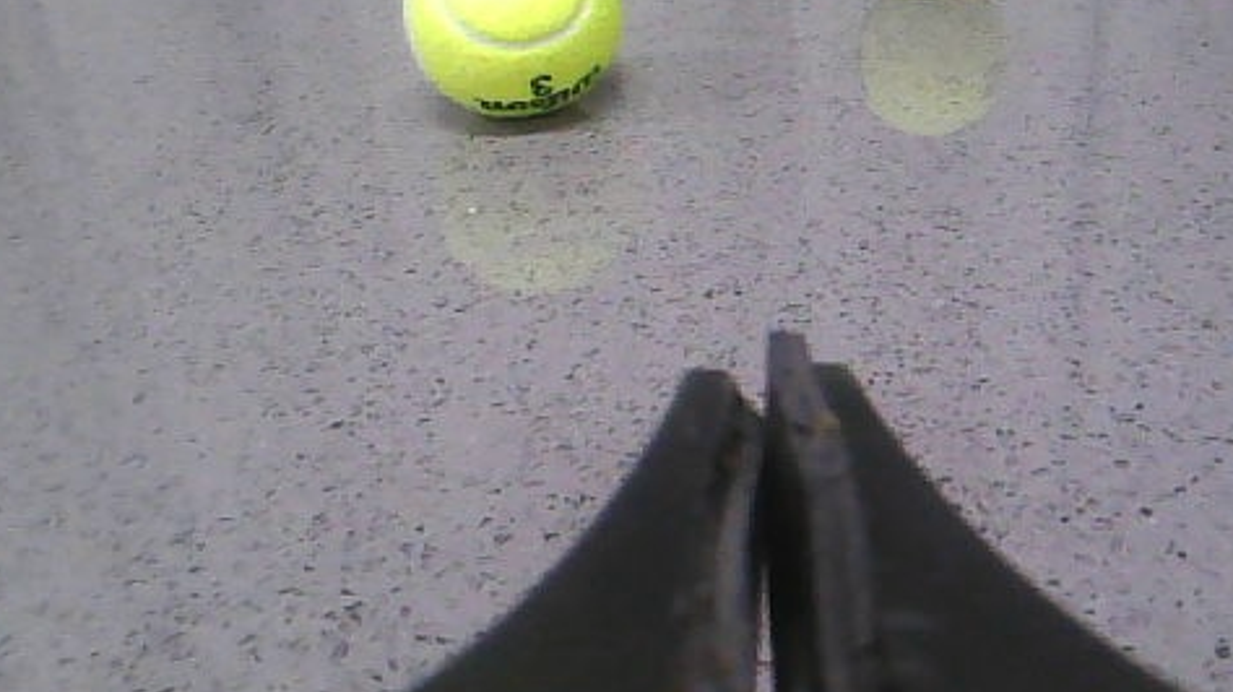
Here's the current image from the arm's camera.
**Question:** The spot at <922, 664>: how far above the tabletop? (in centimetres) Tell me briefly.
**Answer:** Relative to the tabletop, the height of the spot at <922, 664> is 10.0 centimeters.

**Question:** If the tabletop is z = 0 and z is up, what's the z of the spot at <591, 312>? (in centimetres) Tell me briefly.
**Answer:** The spot at <591, 312> is 0.0 centimeters above the tabletop.

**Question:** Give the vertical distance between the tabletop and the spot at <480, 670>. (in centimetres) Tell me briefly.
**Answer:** Measured up from the tabletop, the spot at <480, 670> is at 10.0 centimeters.

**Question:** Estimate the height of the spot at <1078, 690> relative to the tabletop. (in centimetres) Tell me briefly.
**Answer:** Measured up from the tabletop, the spot at <1078, 690> is at 10.0 centimeters.

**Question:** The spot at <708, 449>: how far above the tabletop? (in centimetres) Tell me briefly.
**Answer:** Relative to the tabletop, the height of the spot at <708, 449> is 9.1 centimeters.

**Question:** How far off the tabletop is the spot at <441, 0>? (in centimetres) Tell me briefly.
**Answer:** Measured up from the tabletop, the spot at <441, 0> is at 4.5 centimeters.

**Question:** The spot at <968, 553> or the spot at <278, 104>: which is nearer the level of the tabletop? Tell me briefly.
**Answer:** The one that's lower is the spot at <278, 104>.

